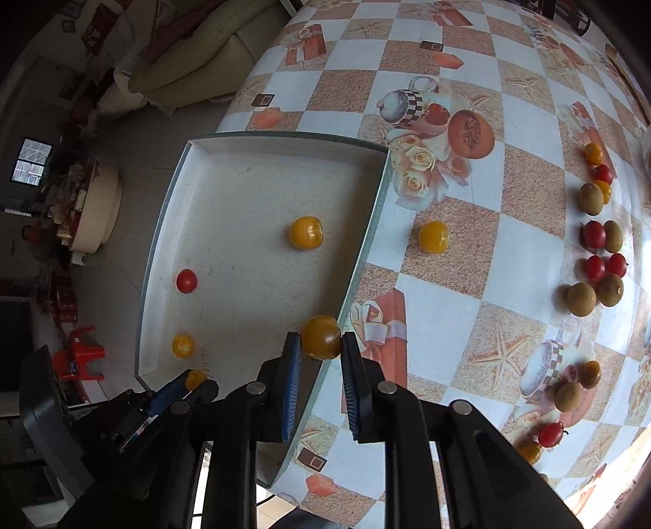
Query: is the camera less than 20 cm away from the checkered tablecloth at 448,309
Format: JSON
Result: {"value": true}
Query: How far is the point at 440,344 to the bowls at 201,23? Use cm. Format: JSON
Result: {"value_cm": null}
Query: Could you work out the distance between the point at 231,305 and the point at 342,305? Use cm. Format: JSON
Result: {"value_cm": 11.4}
Query: Is it the darker yellow tomato at 320,337 or the point at 486,101 that's closer to the camera? Format: JSON
Result: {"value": "darker yellow tomato at 320,337"}
